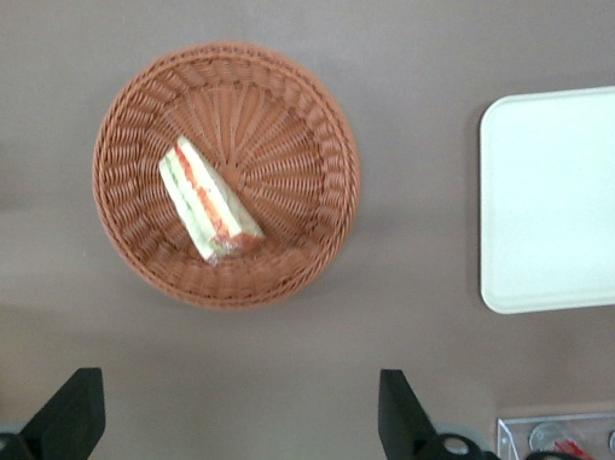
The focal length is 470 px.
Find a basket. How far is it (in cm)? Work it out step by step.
Location: (307, 111)
Edge pixels: (141, 71), (311, 280)
Size in pixels = sqrt((311 - 141)**2 + (280 - 71)**2) = 269 px
True size ~ 29.0 cm
Depth = focal length * true size / size in pixels = 470 * 29.0 / 269 = 50.7 cm
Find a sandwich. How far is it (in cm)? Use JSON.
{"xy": [206, 202], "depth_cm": 47.6}
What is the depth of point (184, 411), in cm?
63.5
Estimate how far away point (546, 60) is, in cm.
53.3
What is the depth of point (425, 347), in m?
0.611
